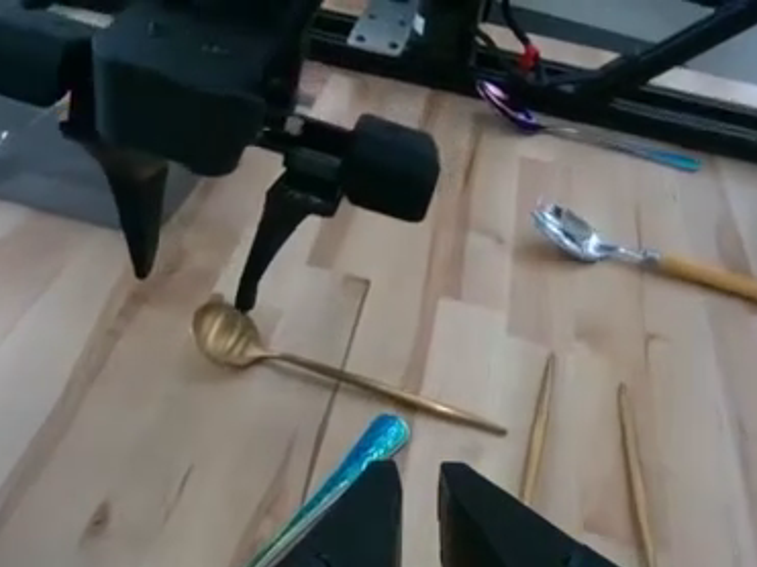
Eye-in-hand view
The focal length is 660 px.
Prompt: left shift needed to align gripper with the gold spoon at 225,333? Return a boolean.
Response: true

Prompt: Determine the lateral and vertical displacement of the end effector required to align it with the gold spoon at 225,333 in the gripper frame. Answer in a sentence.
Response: It's 8.3 cm left and 4.5 cm down in the gripper's frame.

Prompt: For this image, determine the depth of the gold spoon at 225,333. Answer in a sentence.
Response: The depth is 35.0 cm.

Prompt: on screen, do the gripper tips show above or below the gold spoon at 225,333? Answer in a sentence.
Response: In the 2D image, the gripper tips are below the gold spoon at 225,333.

